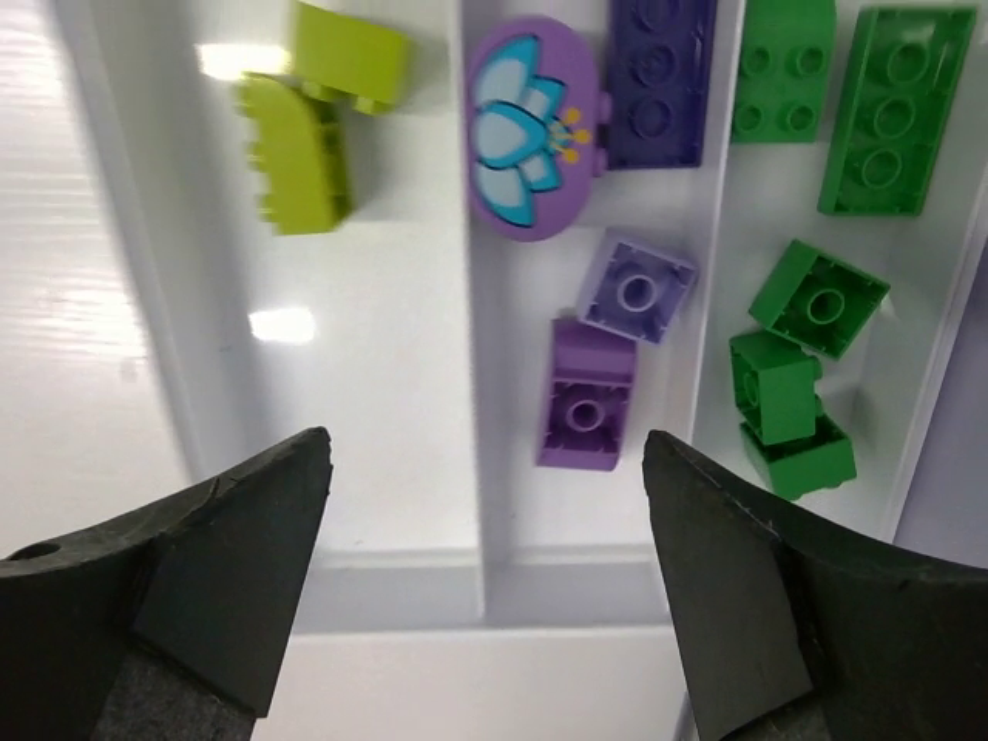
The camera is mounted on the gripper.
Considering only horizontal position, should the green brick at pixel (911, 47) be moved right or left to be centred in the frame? left
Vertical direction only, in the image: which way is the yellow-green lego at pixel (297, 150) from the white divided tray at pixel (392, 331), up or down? up
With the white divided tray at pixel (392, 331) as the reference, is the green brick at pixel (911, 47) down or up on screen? up
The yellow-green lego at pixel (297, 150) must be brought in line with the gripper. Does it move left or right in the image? right
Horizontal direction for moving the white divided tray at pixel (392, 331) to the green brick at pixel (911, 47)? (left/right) right
